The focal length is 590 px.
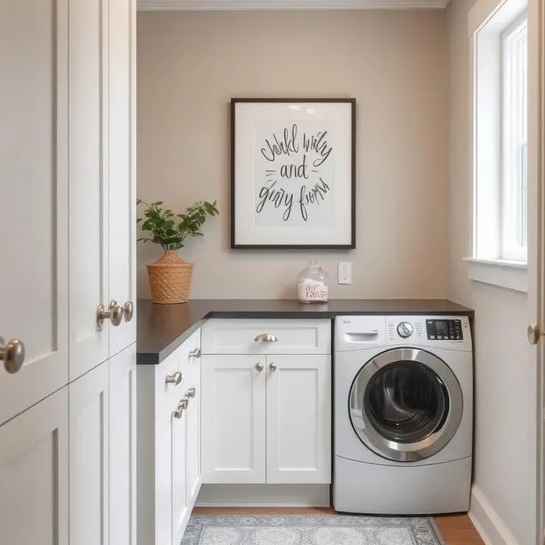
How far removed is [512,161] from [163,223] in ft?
5.39

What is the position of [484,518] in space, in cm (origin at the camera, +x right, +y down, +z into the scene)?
(88, 102, 248)

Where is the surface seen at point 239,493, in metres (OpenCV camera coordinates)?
(-0.15, 1.03, 2.80)

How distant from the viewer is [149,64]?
3128 millimetres

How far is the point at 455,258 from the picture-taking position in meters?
2.95

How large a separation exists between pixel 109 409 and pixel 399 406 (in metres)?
1.64

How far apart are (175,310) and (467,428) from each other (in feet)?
4.65

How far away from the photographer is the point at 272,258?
316cm

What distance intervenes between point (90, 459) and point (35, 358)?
375mm

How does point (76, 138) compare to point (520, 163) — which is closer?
point (76, 138)

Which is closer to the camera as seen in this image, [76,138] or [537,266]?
[76,138]

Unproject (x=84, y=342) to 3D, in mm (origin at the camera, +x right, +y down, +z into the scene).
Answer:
(-396, 147, 1263)

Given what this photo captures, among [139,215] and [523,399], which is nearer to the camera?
[523,399]

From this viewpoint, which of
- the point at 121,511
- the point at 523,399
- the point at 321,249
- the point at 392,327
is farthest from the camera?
the point at 321,249

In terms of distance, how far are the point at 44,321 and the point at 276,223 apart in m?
2.13

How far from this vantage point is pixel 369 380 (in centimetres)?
264

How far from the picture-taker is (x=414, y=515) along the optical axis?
267 cm

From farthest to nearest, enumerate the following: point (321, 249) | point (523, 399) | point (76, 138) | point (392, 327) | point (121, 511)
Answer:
point (321, 249) > point (392, 327) > point (523, 399) > point (121, 511) > point (76, 138)

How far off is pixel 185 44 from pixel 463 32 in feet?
4.66

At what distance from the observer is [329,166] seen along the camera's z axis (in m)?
3.10

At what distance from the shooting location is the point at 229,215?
3.14 metres

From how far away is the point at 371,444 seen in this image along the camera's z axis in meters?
2.65

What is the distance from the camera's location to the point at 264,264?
3.16 m
